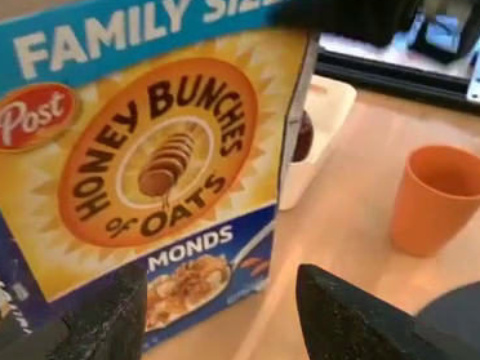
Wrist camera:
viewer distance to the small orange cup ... 43.2 cm
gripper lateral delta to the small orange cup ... right 26.8 cm
